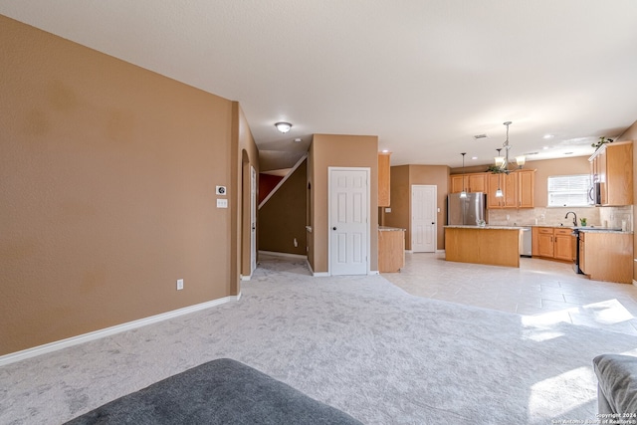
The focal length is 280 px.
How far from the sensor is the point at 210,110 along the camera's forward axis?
3.69 meters

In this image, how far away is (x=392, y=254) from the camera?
18.9 ft

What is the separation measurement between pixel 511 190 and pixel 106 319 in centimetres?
943

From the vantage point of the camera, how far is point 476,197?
8.23 metres

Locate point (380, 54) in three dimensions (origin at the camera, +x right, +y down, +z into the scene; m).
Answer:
(0.62, -1.58, 2.75)

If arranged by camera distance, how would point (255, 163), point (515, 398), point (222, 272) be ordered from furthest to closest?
point (255, 163)
point (222, 272)
point (515, 398)

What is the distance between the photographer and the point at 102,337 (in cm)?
271

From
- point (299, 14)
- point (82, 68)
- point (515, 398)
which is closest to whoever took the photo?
point (515, 398)

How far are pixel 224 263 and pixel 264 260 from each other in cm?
358

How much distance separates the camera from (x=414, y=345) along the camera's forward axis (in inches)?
99.2

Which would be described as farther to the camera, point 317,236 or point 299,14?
point 317,236

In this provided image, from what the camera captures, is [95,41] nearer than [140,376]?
No

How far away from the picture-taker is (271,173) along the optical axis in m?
9.95

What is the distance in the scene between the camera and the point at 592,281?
4.98m

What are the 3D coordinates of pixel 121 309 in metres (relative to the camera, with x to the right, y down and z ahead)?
(-2.05, 1.00, 2.87)

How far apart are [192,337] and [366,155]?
14.0 ft

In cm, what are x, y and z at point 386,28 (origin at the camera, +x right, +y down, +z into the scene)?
(59, -158, 237)

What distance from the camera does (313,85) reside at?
134 inches

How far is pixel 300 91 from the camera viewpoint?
356 cm

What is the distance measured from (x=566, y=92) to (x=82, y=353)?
19.9 feet

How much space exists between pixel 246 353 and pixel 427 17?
3.20 metres

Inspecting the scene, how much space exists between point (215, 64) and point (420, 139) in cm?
437

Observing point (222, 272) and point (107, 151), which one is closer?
point (107, 151)
